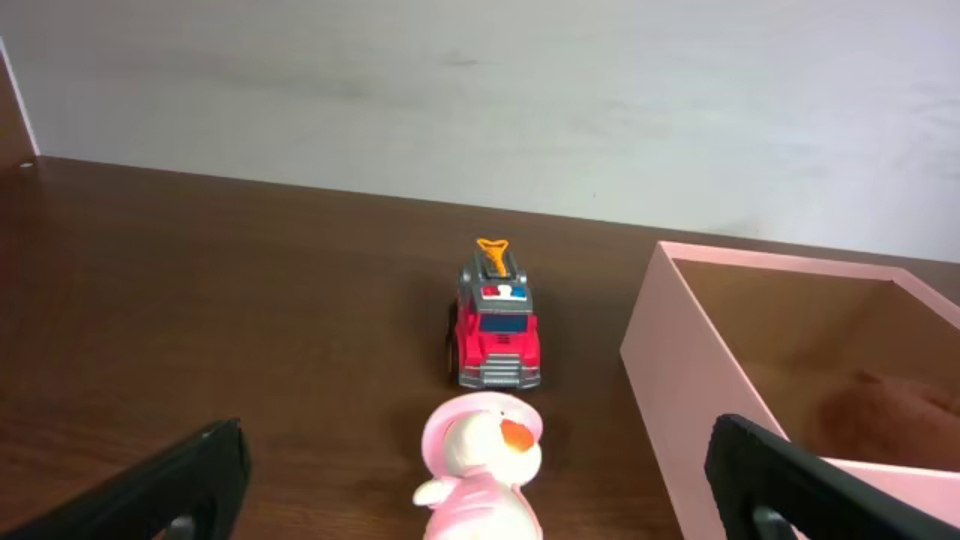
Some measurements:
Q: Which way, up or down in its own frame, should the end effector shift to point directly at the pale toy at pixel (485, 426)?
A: down
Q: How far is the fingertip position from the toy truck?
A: 22.3 cm
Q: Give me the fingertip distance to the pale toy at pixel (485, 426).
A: 16.3 cm
